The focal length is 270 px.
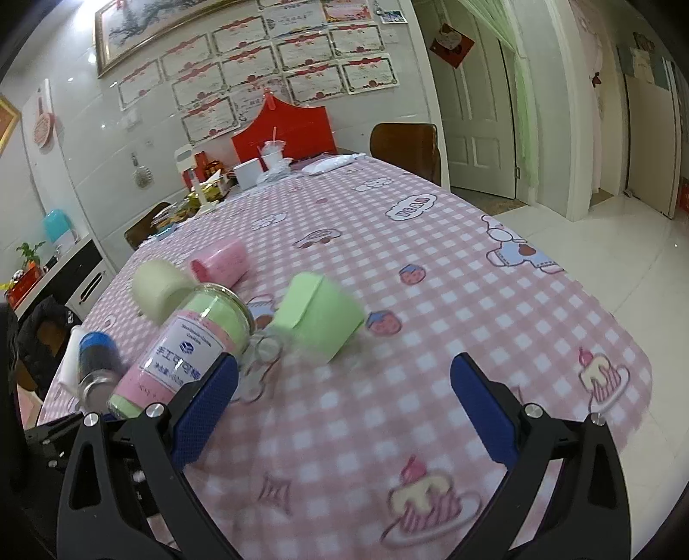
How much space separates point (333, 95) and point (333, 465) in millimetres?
1362

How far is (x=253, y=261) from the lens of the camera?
363 millimetres

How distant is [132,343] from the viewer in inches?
10.94

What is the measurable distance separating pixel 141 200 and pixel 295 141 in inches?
35.06

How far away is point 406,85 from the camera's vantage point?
42.61 inches

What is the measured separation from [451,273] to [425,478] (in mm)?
181

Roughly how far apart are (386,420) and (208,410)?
0.354 feet

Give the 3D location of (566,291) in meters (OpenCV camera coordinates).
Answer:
(0.200, 0.009, 0.175)

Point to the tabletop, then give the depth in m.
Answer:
(316, 402), 0.169 m

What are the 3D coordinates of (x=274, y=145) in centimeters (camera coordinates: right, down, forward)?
(-23.2, -46.4, 80.7)

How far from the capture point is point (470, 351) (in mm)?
168

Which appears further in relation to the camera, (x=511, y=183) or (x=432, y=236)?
(x=511, y=183)

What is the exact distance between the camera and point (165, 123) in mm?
908

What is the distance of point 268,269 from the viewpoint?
331 millimetres

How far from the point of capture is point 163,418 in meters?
0.06

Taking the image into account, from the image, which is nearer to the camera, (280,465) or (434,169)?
(280,465)

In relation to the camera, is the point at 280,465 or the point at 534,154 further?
the point at 534,154

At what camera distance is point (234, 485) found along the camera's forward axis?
0.12m
